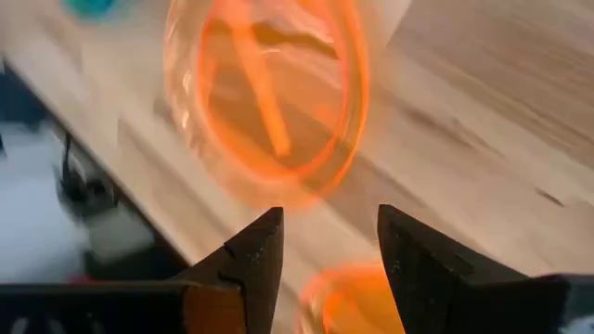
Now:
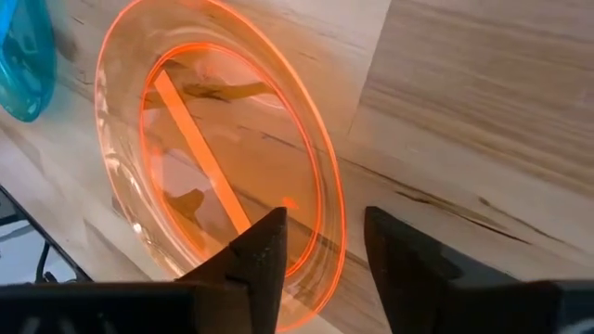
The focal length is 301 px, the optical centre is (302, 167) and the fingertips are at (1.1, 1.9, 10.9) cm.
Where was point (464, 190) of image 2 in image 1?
[445, 112]
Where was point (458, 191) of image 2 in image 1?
[441, 112]
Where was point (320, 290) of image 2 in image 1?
[327, 180]
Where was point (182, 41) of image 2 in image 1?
out of view
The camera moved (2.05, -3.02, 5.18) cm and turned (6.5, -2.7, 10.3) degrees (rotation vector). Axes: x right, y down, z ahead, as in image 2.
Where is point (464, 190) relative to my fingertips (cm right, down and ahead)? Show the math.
Match in image 1: (445, 112)
Lens distortion: small
Without the rotation = (445, 112) rotated by (-6.5, 2.7, -10.3) degrees = (451, 120)
Parallax in y = 120 - 190 = -70 px
Pixels from centre = 120 - 167 = -47 px
Depth = (focal length × move down - pixels from centre × move ahead) / parallax = (301 × (-3.02) - (-47) × 5.18) / (-70) = (-909.02 - (-243.46)) / (-70) = -665.56 / (-70) = 9.5 cm
Right of the camera = (x - centre x) × depth / focal length = (464 - 302) × 9.5 / 301 = 5.1 cm
Down from the camera = (y - centre y) × depth / focal length = (190 - 167) × 9.5 / 301 = 0.7 cm
From the fingertips = (right, down, depth) - fingertips = (5.1, 0.7, 9.5) - (1.1, 1.9, 10.9) = (4.0, -1.2, -1.4) cm
Would closing now pinch that exact spot? maybe
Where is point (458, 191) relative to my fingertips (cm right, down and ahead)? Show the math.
Match in image 1: (441, 112)
Lens distortion: small
Without the rotation = (441, 112) rotated by (-6.5, 2.7, -10.3) degrees = (447, 121)
Parallax in y = 121 - 191 = -70 px
Pixels from centre = 121 - 167 = -46 px
Depth = (focal length × move down - pixels from centre × move ahead) / parallax = (301 × (-3.02) - (-46) × 5.18) / (-70) = (-909.02 - (-238.28)) / (-70) = -670.74 / (-70) = 9.6 cm
Right of the camera = (x - centre x) × depth / focal length = (458 - 302) × 9.6 / 301 = 5.0 cm
Down from the camera = (y - centre y) × depth / focal length = (191 - 167) × 9.6 / 301 = 0.8 cm
From the fingertips = (right, down, depth) - fingertips = (5.0, 0.8, 9.6) - (1.1, 1.9, 10.9) = (3.9, -1.1, -1.3) cm
Would closing now pinch that exact spot? maybe
